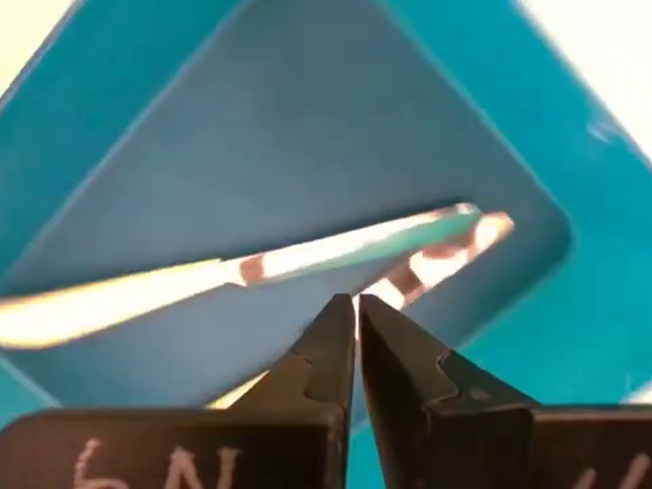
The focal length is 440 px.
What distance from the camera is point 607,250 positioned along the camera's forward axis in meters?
0.176

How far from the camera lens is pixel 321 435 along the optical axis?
3.5 centimetres

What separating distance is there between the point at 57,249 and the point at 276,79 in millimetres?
122

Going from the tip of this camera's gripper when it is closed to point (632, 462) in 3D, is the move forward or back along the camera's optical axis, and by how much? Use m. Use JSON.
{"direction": "back", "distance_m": 0.073}

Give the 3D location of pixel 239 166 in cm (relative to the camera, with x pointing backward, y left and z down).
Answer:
(-18.2, 3.5, -3.2)

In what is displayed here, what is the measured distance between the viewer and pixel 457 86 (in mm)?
171

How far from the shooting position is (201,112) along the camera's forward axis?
0.177m

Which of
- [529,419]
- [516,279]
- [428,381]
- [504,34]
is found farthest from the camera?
[516,279]

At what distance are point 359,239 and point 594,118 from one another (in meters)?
0.103

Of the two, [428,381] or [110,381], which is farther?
[110,381]

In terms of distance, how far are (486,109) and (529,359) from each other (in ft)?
0.324

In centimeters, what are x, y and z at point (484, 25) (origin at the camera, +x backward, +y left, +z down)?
(-16.5, -5.9, -8.2)

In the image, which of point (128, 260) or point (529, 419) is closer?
point (529, 419)

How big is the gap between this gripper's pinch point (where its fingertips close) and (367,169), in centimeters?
8.6

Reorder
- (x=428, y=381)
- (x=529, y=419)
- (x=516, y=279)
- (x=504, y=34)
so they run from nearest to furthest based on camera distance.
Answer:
(x=529, y=419) → (x=428, y=381) → (x=504, y=34) → (x=516, y=279)

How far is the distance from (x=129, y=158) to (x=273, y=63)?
0.234 feet

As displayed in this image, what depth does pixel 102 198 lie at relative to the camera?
0.615 feet

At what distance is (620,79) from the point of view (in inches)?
6.63

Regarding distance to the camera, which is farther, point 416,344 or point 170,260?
point 170,260

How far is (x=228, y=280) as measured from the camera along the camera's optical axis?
0.638ft

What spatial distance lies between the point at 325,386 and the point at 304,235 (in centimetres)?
12.7

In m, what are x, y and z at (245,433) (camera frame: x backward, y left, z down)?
(-0.035, 0.006, 0.015)

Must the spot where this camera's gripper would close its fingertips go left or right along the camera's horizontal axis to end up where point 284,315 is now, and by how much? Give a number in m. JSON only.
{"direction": "left", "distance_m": 0.028}

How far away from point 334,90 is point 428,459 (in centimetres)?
14.2

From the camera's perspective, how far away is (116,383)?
210 millimetres

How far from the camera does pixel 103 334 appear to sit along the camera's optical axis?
0.204 meters

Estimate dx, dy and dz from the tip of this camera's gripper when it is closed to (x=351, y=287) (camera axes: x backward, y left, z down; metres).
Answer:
(-0.084, -0.001, 0.001)
